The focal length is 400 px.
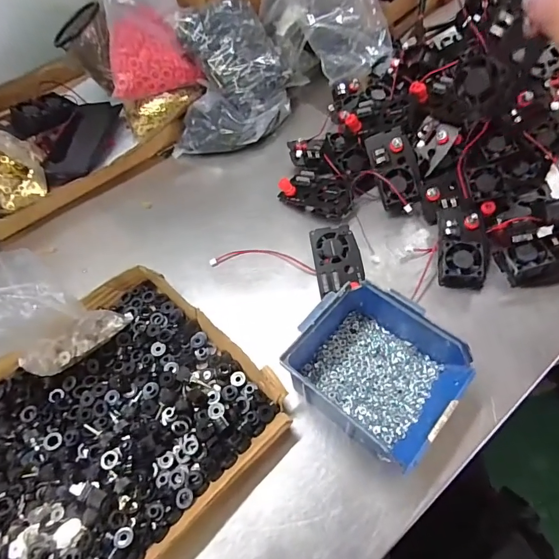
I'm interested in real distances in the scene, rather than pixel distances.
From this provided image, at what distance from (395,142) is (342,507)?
40.9cm

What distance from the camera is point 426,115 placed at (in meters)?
0.515

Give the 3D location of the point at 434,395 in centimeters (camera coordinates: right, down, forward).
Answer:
(14.1, 10.6, 36.5)

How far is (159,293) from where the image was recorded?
0.467 metres

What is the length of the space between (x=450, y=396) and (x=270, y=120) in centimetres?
44.3

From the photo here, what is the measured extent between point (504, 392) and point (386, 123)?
35.1 cm

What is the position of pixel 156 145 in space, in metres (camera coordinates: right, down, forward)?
(-0.178, -0.194, 0.584)

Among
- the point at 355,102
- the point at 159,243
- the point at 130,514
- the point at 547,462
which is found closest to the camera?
the point at 130,514

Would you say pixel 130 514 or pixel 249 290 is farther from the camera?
pixel 249 290

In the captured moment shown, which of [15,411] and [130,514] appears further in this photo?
[15,411]

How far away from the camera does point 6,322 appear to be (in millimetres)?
367

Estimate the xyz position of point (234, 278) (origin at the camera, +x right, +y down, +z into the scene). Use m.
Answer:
(-0.055, -0.002, 0.485)

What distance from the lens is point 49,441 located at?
378 mm

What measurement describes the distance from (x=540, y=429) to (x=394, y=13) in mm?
1046

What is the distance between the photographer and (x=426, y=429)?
34.3 centimetres

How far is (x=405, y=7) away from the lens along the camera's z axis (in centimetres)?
70.0

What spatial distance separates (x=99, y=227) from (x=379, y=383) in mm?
403

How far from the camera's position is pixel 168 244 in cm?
51.8

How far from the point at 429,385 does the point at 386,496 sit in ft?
0.349

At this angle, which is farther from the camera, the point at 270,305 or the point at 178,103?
the point at 178,103

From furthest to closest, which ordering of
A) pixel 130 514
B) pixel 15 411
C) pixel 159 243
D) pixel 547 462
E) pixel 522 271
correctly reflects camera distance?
pixel 547 462 → pixel 159 243 → pixel 522 271 → pixel 15 411 → pixel 130 514

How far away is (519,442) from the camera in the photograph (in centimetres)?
105.3

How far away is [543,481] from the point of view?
3.300 feet
